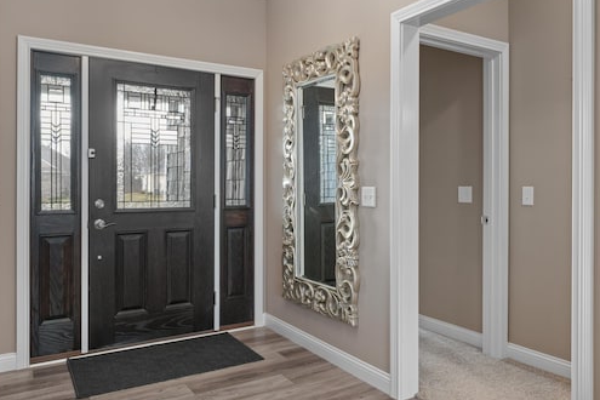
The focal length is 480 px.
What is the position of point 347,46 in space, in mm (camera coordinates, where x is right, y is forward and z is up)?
(298, 3029, 965)

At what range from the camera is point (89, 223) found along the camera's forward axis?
3420 mm

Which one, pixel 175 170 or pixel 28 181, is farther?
pixel 175 170

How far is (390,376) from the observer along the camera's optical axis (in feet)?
9.02

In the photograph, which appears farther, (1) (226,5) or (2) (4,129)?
(1) (226,5)

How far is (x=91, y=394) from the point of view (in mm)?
2799

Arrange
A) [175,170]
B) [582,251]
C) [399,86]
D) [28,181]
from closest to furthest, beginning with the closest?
[582,251] < [399,86] < [28,181] < [175,170]

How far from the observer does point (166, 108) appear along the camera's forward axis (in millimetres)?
3717

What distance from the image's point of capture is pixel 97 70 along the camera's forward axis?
11.3 ft

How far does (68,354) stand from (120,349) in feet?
1.13

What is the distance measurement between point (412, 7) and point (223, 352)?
2580mm

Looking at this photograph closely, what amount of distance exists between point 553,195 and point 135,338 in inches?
122

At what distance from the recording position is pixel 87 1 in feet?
11.1

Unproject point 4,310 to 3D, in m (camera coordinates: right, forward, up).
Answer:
(-1.91, 3.14, -0.72)

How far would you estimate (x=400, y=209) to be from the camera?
2.69 m

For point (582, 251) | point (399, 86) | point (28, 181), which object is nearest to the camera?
point (582, 251)

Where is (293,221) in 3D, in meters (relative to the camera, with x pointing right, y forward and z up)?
(-0.05, 3.68, -0.16)

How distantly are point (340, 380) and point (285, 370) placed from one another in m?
0.38

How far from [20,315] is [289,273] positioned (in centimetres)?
184

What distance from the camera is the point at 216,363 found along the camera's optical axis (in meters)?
3.28

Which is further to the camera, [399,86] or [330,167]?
[330,167]

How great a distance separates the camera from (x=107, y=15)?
3469 millimetres

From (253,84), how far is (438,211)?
188cm
